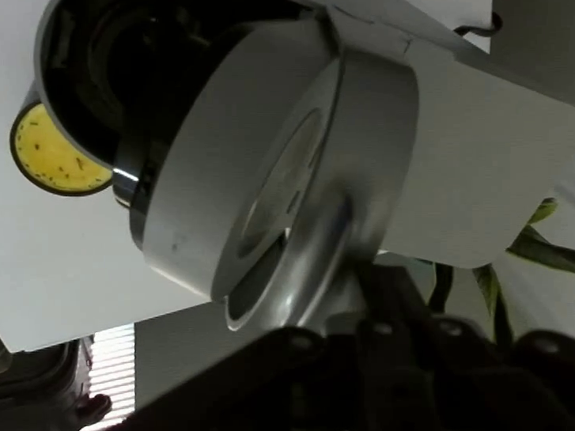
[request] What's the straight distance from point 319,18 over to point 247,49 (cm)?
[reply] The distance is about 6.4 cm.
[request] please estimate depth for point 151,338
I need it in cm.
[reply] 123.4 cm or so.
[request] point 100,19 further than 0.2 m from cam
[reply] Yes
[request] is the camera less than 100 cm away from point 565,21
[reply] Yes
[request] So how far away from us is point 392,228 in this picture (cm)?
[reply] About 33.1 cm from the camera.
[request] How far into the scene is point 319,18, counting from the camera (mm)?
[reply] Somewhere near 235 mm.
